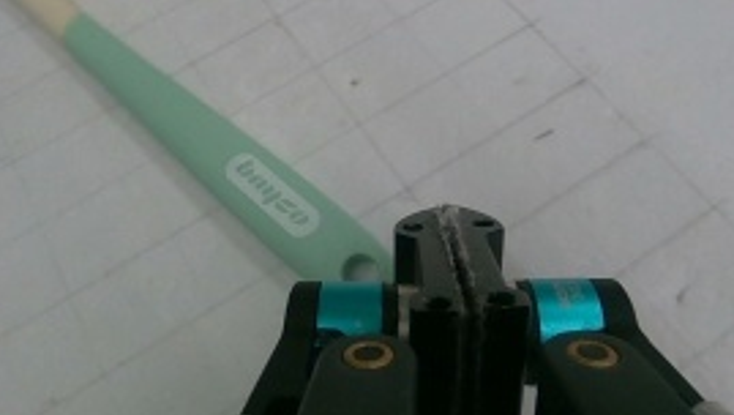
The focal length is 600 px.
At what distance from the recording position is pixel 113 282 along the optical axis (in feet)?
0.403

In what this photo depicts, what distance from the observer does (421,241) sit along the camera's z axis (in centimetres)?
8.5

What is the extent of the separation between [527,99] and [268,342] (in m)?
0.076

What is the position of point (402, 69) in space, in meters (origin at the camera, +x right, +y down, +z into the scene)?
(0.008, -0.032, 0.138)

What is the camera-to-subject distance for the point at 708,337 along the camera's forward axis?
10.4 cm

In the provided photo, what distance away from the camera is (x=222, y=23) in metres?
0.151

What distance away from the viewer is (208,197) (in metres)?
0.129

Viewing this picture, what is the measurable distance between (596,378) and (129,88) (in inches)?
4.95

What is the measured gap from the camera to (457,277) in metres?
0.078

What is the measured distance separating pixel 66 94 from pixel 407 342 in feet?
0.381

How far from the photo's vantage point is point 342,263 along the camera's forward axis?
0.104 metres

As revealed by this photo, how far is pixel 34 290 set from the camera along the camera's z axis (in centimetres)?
12.4

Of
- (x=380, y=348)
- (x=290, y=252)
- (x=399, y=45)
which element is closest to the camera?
(x=380, y=348)

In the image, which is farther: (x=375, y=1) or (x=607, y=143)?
(x=375, y=1)

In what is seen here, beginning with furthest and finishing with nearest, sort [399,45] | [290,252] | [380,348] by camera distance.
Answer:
1. [399,45]
2. [290,252]
3. [380,348]

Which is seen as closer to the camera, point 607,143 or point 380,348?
point 380,348

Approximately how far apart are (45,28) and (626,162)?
5.75 inches

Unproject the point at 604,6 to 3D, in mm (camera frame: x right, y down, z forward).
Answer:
(56, -47, 140)

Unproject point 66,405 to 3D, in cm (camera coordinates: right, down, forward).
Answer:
(-5.7, 3.8, 11.3)

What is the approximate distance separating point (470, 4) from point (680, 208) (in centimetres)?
6.8

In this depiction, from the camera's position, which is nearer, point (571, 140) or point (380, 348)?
point (380, 348)

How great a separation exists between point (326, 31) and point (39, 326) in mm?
91

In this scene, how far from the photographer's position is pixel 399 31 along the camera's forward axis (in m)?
0.143
